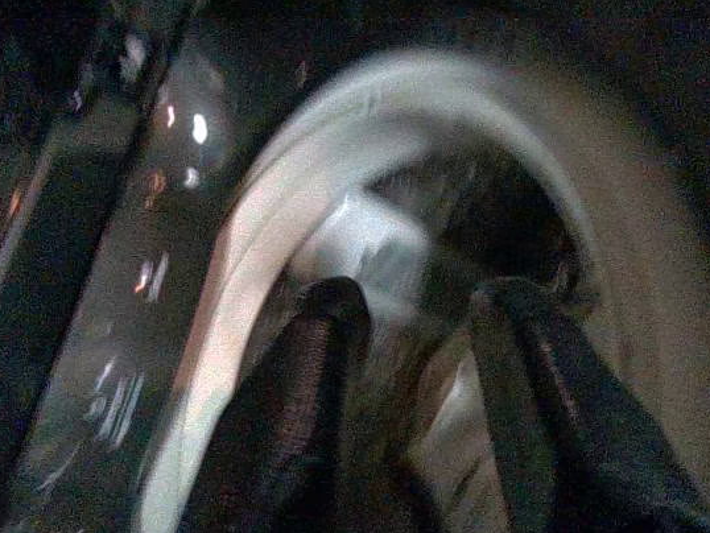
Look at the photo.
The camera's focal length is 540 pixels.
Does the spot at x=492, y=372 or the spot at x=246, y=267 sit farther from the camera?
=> The spot at x=246, y=267
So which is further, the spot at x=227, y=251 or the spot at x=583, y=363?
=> The spot at x=227, y=251
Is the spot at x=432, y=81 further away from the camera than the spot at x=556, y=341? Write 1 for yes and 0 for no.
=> 1
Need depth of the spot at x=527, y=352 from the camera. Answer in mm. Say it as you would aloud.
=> Seventy-four millimetres
